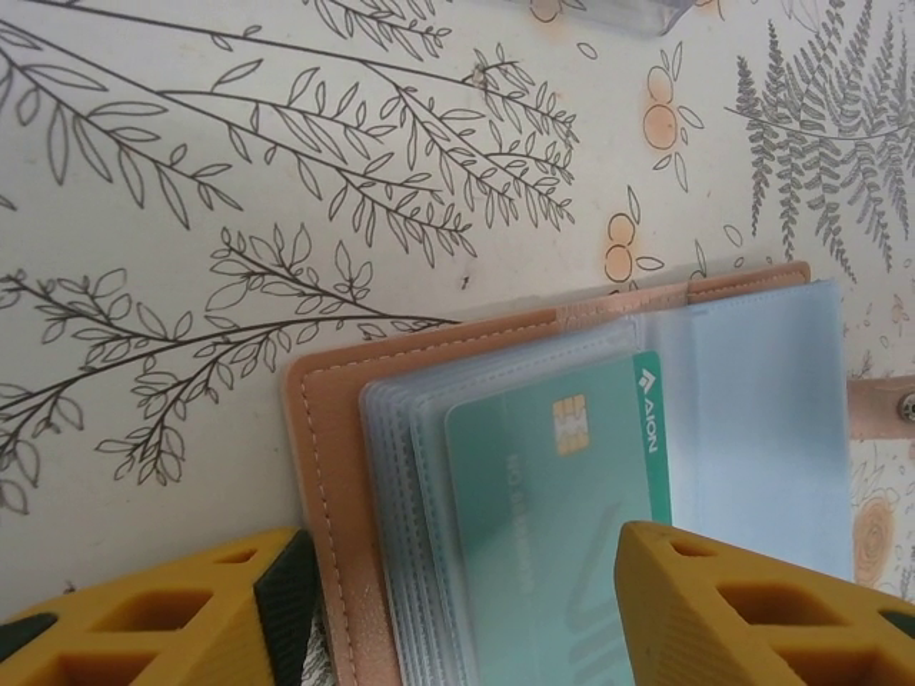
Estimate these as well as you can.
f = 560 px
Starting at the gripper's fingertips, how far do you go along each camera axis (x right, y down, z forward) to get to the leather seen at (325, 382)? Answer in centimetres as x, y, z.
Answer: (-2.3, -2.8, 0.3)
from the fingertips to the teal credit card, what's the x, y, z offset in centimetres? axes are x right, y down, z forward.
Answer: (1.9, -1.2, 1.9)
